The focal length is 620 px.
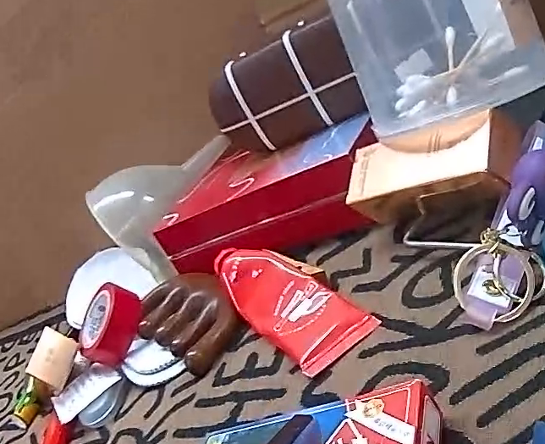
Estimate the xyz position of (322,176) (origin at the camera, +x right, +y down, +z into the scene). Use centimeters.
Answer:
(2.5, -2.3, 31.9)

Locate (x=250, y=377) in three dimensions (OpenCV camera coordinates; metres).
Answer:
(-0.012, 0.070, 0.283)

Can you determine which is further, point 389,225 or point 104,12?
point 104,12

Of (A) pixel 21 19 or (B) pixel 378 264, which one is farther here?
(A) pixel 21 19

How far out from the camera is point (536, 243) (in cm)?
21.9

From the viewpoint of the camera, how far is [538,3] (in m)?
0.321

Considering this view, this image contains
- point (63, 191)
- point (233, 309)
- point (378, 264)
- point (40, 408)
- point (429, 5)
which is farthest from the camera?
point (63, 191)

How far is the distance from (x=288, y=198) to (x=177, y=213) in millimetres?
85

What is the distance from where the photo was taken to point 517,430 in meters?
0.171

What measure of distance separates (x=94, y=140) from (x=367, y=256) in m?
0.260

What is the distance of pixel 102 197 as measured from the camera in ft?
1.395

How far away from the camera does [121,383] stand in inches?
14.06

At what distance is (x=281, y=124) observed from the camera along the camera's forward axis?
14.68 inches

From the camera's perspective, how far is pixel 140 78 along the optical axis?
43.6 centimetres

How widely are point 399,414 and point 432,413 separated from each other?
0.013m

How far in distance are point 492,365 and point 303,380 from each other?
85mm

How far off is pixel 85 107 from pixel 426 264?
300 millimetres

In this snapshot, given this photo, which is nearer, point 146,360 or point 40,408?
point 146,360

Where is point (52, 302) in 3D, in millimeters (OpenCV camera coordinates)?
(-216, 72, 587)

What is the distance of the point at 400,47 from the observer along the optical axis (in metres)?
0.268

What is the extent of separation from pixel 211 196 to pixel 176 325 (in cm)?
8.0

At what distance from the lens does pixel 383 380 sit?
0.747 ft

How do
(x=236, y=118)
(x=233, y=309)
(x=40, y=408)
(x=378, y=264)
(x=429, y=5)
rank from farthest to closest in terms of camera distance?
(x=40, y=408) > (x=236, y=118) > (x=233, y=309) > (x=378, y=264) > (x=429, y=5)
